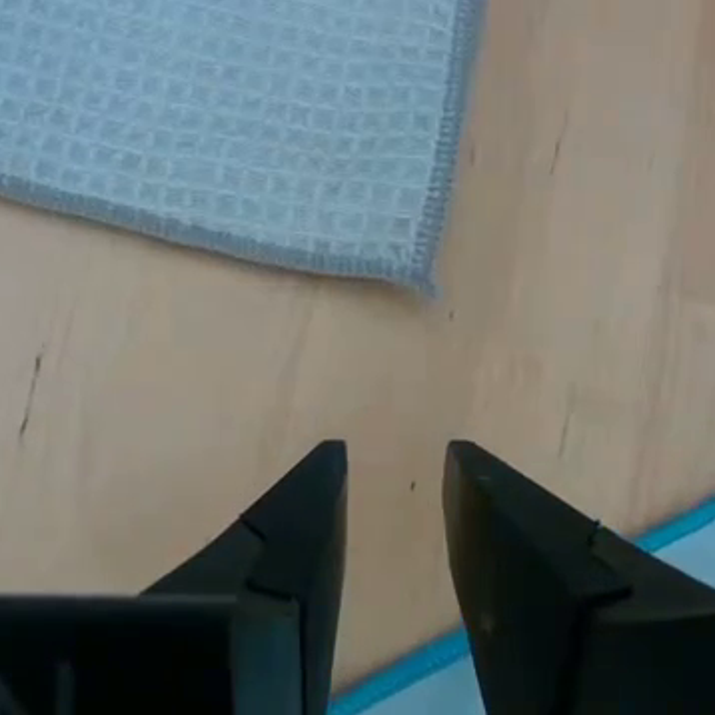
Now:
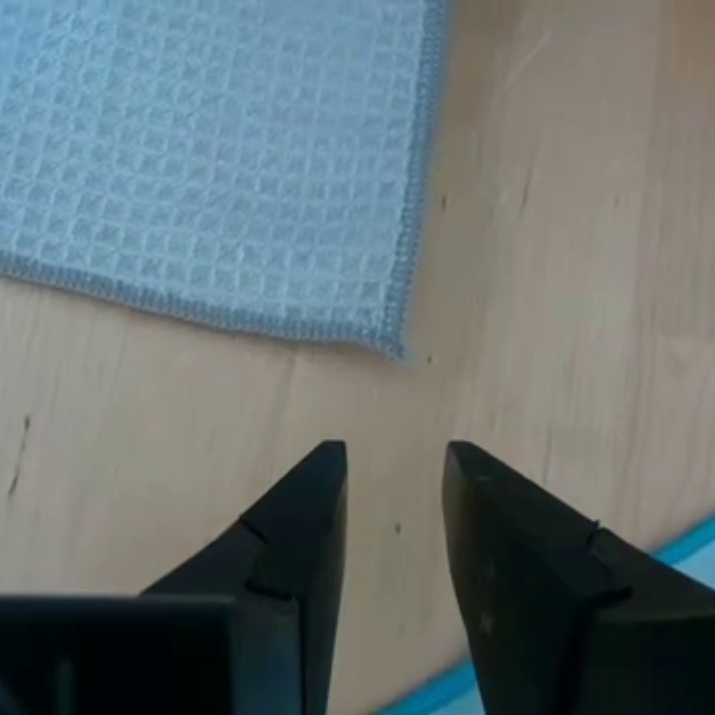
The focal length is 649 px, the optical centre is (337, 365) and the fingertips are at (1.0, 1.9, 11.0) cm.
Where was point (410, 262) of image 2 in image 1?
[443, 198]
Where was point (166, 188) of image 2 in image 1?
[193, 115]
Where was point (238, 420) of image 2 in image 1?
[259, 357]
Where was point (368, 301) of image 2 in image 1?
[398, 236]
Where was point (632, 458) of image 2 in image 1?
[653, 423]
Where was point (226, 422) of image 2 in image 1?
[247, 359]
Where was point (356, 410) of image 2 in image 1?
[381, 354]
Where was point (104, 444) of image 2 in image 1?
[120, 382]
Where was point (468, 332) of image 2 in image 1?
[498, 277]
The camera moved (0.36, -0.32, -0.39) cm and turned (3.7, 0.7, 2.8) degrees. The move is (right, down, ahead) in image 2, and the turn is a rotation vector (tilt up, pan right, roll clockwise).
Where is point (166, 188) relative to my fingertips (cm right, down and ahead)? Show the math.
Match in image 1: (193, 115)
Lens distortion: small, but the parallax is too slight for a reliable depth
Depth: about 18.3 cm
Right of the camera = (x - centre x) * depth / focal length = (166 - 337) * 18.3 / 649 = -4.8 cm
Down from the camera = (y - centre y) * depth / focal length = (188 - 365) * 18.3 / 649 = -5.0 cm
From the fingertips = (right, down, depth) - fingertips = (-4.8, -5.0, 18.3) - (1.0, 1.9, 11.0) = (-5.8, -6.9, 7.3) cm
Would the fingertips close on that exact spot? no
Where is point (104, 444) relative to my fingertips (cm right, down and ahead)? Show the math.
Match in image 1: (120, 382)
Lens distortion: small
Corrected for the turn = (120, 382) rotated by (-3.7, -0.7, -2.8) degrees = (112, 435)
Parallax in y = 435 - 444 = -9 px, too small to triangulate
Depth: about 17.2 cm
Right of the camera = (x - centre x) * depth / focal length = (104 - 337) * 17.2 / 649 = -6.2 cm
Down from the camera = (y - centre y) * depth / focal length = (444 - 365) * 17.2 / 649 = 2.1 cm
From the fingertips = (right, down, depth) - fingertips = (-6.2, 2.1, 17.2) - (1.0, 1.9, 11.0) = (-7.2, 0.2, 6.2) cm
Would the fingertips close on that exact spot? no
